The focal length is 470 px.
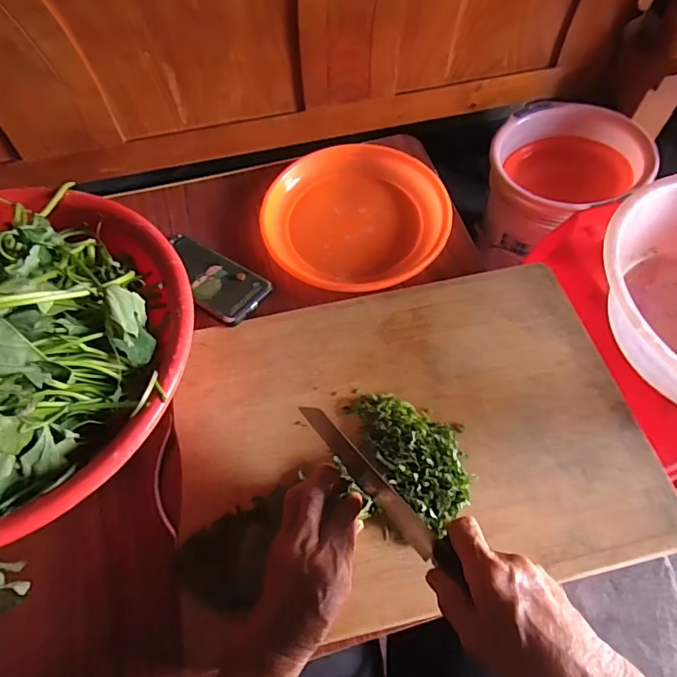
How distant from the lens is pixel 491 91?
3.203 ft

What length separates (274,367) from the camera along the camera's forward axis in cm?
49.4

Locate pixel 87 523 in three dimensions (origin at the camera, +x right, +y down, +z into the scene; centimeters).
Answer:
(-22.9, 16.9, 42.8)

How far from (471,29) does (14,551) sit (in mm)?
1020

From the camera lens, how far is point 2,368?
1.126 ft

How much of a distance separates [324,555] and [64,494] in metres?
0.195

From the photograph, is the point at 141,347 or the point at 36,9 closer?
the point at 141,347

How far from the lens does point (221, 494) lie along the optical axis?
1.399 ft

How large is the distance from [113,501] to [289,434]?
175 mm

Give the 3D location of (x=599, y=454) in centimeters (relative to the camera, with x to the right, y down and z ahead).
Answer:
(24.4, 10.9, 44.0)

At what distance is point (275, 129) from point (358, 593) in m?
0.817

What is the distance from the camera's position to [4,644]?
0.378 meters

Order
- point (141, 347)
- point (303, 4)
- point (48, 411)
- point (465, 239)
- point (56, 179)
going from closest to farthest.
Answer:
1. point (48, 411)
2. point (141, 347)
3. point (465, 239)
4. point (303, 4)
5. point (56, 179)

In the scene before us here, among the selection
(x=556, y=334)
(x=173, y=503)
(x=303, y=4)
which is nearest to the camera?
(x=173, y=503)

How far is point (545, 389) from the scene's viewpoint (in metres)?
0.471

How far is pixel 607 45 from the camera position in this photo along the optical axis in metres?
0.958

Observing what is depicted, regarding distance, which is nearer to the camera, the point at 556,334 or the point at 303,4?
the point at 556,334

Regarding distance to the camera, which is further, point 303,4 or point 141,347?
point 303,4

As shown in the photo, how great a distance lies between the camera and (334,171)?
0.611 m

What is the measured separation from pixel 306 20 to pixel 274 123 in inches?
7.49

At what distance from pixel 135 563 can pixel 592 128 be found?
1074 mm

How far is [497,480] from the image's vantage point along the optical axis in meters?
0.429

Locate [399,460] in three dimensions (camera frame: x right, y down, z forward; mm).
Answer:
(55, 109, 420)
